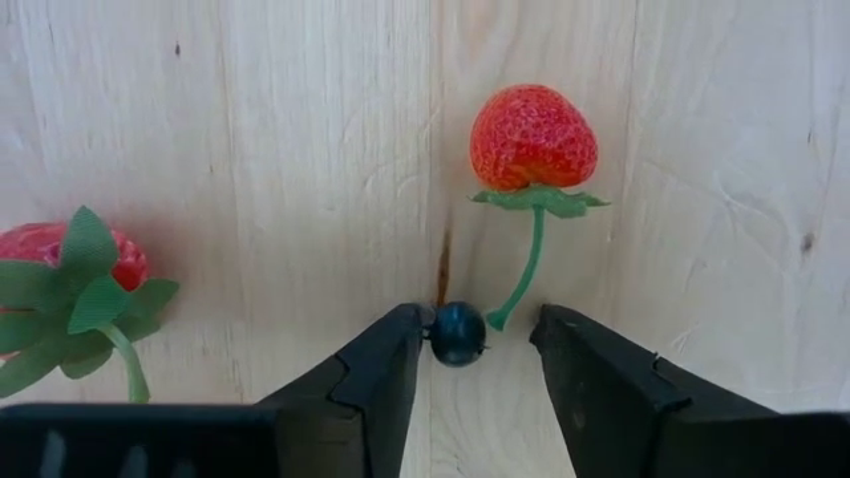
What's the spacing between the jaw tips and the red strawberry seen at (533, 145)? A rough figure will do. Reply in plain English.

Straight-line range from the fingertips to the red strawberry seen at (533, 145): 5 centimetres.

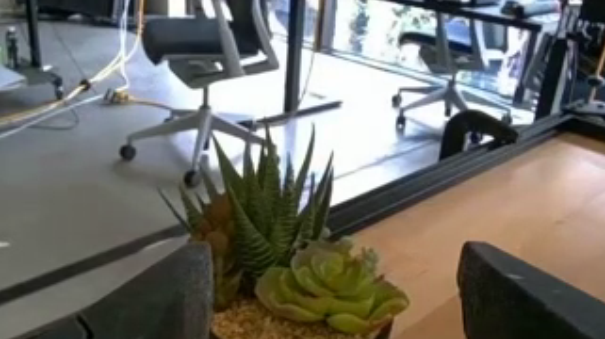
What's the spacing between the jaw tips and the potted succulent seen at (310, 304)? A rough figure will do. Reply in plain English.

Straight-line range from the fingertips to the potted succulent seen at (310, 304): 20 centimetres.

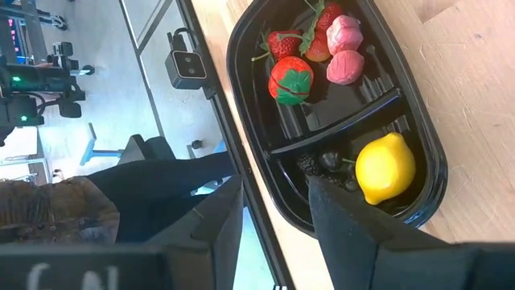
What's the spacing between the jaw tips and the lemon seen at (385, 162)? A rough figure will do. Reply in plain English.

Straight-line range from the fingertips to the lemon seen at (385, 162): 12 centimetres.

